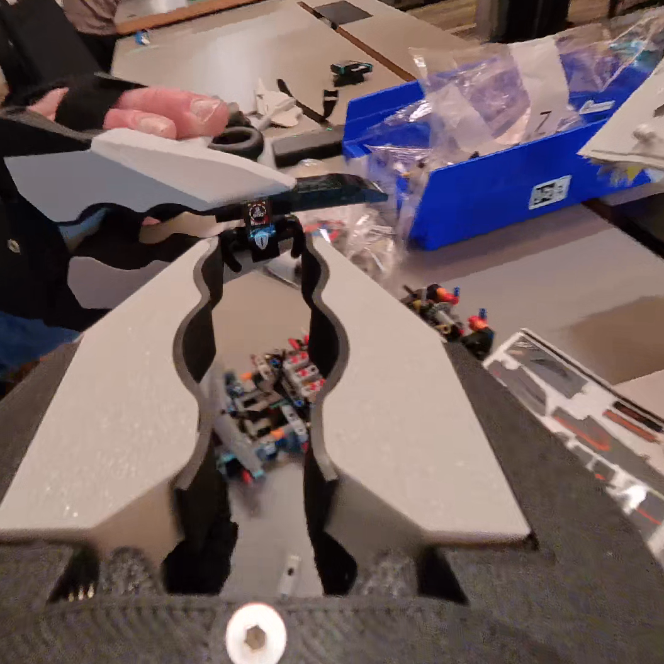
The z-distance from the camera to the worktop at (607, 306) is 476mm.
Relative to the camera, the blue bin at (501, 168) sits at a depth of 498mm.
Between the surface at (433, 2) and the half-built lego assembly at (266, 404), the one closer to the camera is the half-built lego assembly at (266, 404).
